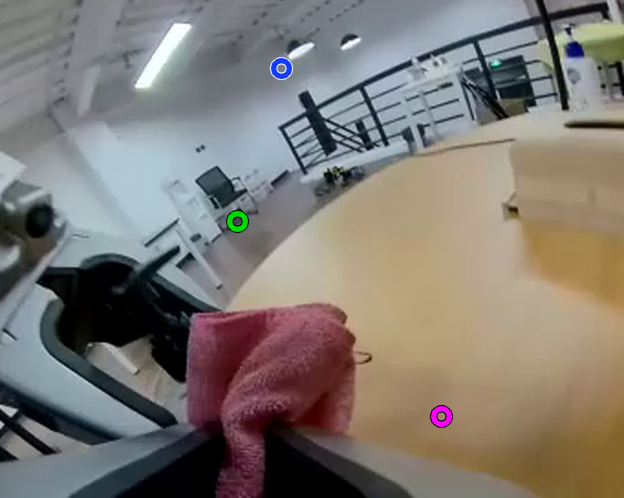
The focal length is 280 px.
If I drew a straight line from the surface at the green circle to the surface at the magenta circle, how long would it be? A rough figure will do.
441 cm
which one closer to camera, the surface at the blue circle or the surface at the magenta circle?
The surface at the magenta circle
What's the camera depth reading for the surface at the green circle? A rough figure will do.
434 cm
